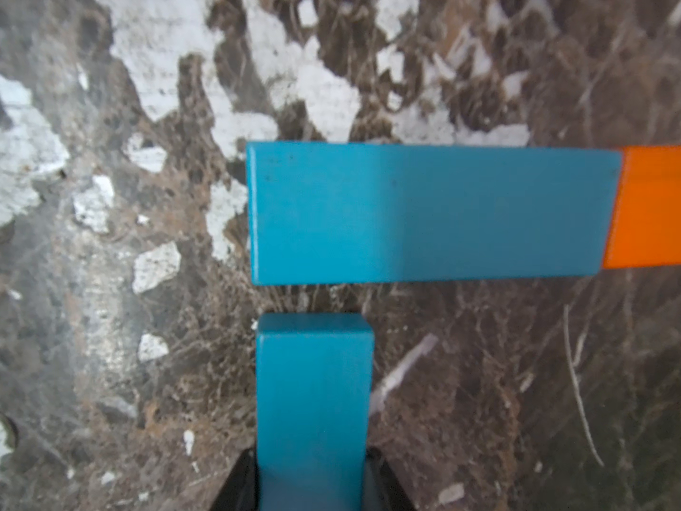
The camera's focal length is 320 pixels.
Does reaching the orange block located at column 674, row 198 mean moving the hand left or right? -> For the orange block located at column 674, row 198, it's right.
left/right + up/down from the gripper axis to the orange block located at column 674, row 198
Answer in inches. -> To center the orange block located at column 674, row 198 on the tool axis, the gripper moves 3.6 inches right and 2.8 inches up.
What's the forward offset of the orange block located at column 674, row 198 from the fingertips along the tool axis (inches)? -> 0.8 inches or so.
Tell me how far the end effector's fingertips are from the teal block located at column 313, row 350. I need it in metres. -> The fingertips are 0.041 metres from the teal block located at column 313, row 350.
